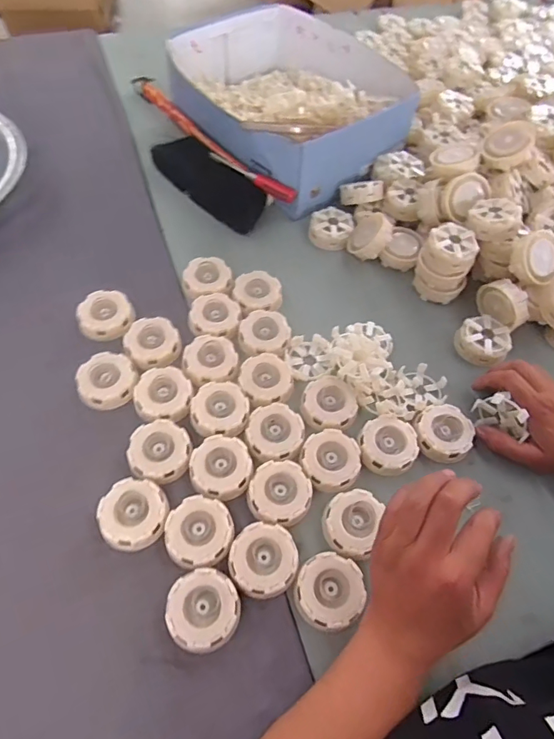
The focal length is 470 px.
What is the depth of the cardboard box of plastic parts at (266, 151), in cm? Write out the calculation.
Endpoints: (212, 22), (365, 173)
Physical span ≈ 34.1 cm
Span in pixels = √((365 - 212)² + (173 - 22)²) = 215 px
Distance from the camera = focal length · physical span / span in pixels = 470 · 34.1 / 215 = 74.5 cm
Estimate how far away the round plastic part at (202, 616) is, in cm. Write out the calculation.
Endpoints: (202, 568), (202, 654)
Physical span ≈ 7.6 cm
Span in pixels = 654 - 568 = 86 px
Distance from the camera = focal length · physical span / span in pixels = 470 · 7.6 / 86 = 41.5 cm
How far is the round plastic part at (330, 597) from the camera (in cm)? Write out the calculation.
Endpoints: (330, 551), (330, 632)
Physical span ≈ 7.3 cm
Span in pixels = 632 - 551 = 81 px
Distance from the camera = focal length · physical span / span in pixels = 470 · 7.3 / 81 = 42.4 cm
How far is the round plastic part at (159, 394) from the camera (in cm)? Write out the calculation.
Endpoints: (133, 394), (193, 394)
Physical span ≈ 6.6 cm
Span in pixels = 193 - 133 = 60 px
Distance from the camera = focal length · physical span / span in pixels = 470 · 6.6 / 60 = 51.7 cm
